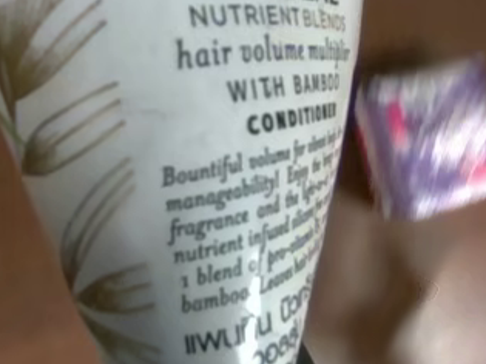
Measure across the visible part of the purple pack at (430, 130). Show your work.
Real size ≈ 12.9 cm
Edge pixels: (416, 73), (449, 208)
Apparent size = √((449 − 416)² + (208 − 73)²) = 139 px
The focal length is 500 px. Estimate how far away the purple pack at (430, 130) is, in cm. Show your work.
Depth = focal length × real size / apparent size = 500 × 12.9 / 139 = 46.4 cm
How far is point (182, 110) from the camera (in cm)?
6.5
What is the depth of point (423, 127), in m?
0.45
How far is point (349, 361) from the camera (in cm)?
48.3
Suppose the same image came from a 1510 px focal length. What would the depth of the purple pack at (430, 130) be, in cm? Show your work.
Depth = focal length × real size / apparent size = 1510 × 12.9 / 139 = 140.1 cm
